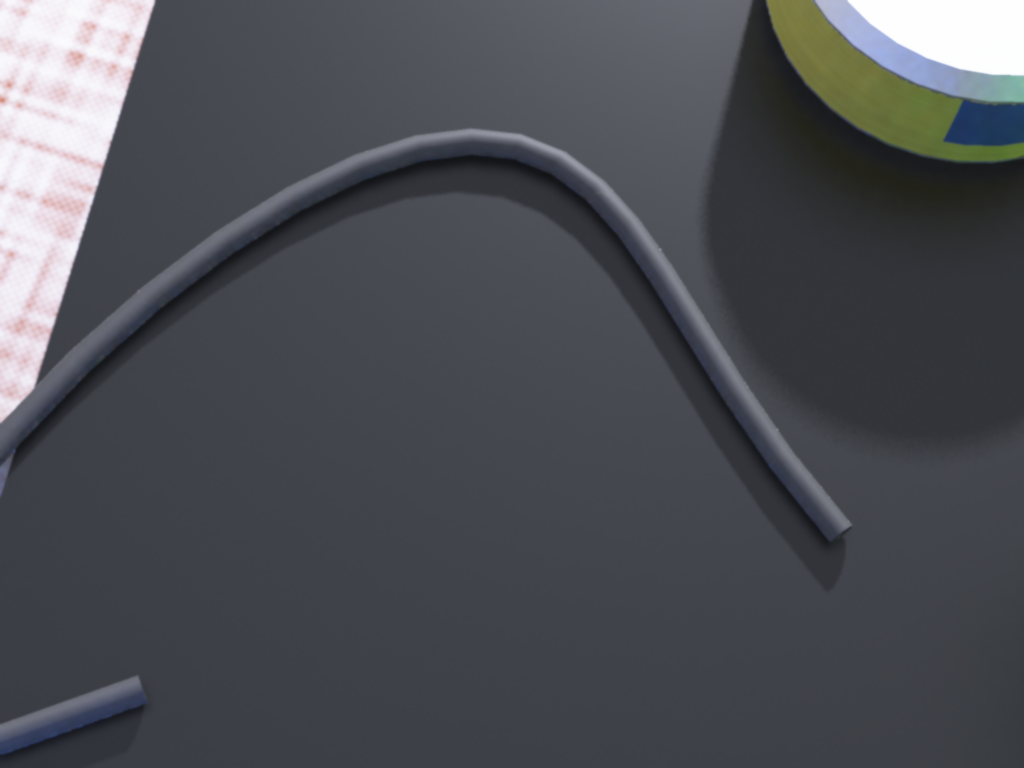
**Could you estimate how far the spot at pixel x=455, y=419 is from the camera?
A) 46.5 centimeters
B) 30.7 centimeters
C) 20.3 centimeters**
A

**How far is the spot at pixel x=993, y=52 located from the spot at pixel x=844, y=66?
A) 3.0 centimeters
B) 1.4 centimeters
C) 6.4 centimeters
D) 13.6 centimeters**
A

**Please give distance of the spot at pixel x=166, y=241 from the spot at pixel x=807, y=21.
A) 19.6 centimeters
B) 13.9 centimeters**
B

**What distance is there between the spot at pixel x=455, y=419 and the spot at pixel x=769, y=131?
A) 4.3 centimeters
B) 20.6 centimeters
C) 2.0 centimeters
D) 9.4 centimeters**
D

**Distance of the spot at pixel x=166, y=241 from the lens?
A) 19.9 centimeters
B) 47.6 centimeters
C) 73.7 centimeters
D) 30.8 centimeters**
B

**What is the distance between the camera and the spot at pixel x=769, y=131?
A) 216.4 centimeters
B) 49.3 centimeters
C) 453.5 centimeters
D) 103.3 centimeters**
B

